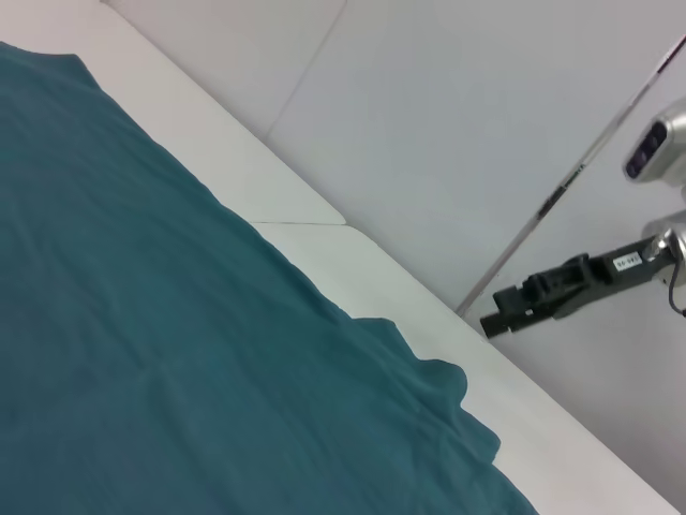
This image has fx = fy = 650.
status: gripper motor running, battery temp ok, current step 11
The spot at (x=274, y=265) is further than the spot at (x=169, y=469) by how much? 0.268 metres farther.
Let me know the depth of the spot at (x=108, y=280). About 0.426 metres.
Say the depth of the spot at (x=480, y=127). It's roughly 0.785 metres from the lens.
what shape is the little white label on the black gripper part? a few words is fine a small rectangle
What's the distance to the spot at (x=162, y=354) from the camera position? Its depth is about 0.395 metres.
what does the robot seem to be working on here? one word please folding
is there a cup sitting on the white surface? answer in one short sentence no, there's no cup on it.
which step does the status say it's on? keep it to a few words step 11
